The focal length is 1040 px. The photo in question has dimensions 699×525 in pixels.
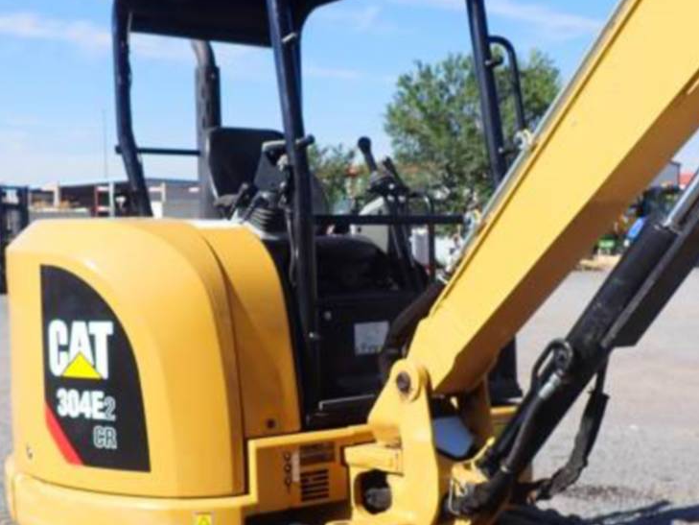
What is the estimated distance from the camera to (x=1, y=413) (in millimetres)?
9979

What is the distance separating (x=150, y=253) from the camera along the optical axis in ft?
11.3

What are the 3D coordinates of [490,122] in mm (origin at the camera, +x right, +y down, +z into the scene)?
(548, -546, 4203)

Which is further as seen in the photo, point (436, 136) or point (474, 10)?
point (436, 136)

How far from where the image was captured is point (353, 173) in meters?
4.52

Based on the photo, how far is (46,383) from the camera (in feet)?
12.2

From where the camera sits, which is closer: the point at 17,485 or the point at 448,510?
the point at 448,510

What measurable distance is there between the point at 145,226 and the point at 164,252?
19 cm

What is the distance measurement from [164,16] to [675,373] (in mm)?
9683

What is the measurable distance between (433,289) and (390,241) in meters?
0.73

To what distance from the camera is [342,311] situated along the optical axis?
12.4 feet

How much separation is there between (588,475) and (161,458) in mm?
4944

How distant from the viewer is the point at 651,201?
10.2ft

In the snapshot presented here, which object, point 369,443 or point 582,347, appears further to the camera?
point 369,443

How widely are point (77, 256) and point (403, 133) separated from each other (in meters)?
33.9

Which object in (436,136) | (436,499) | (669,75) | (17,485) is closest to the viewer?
(669,75)

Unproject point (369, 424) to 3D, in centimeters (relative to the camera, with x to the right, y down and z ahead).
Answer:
(7, 55, 354)

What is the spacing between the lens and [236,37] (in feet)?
15.9

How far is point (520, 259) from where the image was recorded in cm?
301

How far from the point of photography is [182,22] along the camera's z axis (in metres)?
4.71

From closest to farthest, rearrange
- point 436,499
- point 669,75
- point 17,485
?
1. point 669,75
2. point 436,499
3. point 17,485

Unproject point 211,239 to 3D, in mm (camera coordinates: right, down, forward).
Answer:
(-473, -78, 3546)

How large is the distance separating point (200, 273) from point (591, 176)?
127 cm
